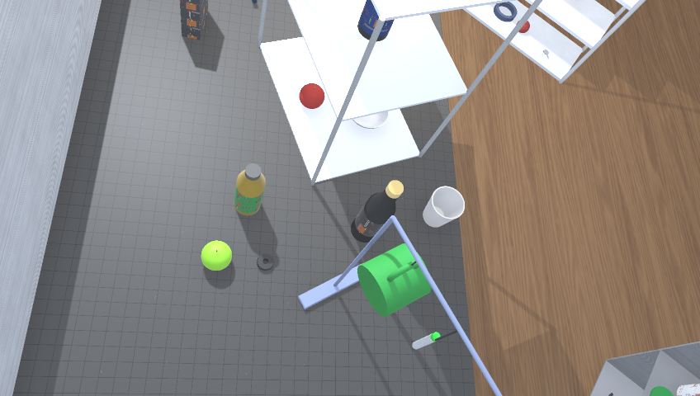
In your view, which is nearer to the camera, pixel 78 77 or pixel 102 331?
pixel 102 331

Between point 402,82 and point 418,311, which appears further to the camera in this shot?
point 418,311

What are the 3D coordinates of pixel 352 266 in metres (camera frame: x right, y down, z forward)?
(0.004, 0.124, 0.999)

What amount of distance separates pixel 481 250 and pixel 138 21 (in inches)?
53.36

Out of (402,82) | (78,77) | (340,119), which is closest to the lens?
(340,119)

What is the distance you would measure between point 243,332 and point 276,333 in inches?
2.54

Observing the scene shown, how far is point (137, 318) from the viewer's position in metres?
1.032

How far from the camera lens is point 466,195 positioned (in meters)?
2.080

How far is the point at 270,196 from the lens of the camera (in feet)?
3.914

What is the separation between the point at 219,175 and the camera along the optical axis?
3.885 ft

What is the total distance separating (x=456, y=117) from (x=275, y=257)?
51.23 inches

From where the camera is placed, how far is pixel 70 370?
0.972 metres

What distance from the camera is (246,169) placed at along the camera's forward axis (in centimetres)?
102.6

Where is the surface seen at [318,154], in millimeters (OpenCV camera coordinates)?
(-73, -99, 1255)

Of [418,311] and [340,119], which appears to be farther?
[418,311]

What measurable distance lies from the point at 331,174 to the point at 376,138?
15.5 cm

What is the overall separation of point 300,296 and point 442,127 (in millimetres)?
473

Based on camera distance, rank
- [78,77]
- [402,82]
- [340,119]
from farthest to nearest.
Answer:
[78,77] → [402,82] → [340,119]

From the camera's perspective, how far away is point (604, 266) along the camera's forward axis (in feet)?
6.893

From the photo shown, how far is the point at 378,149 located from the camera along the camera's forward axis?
1.299 m

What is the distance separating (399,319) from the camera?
1.153m

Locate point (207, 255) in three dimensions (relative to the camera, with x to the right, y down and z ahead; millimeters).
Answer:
(-276, 111, 1060)

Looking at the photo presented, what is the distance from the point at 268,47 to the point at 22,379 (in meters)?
0.870
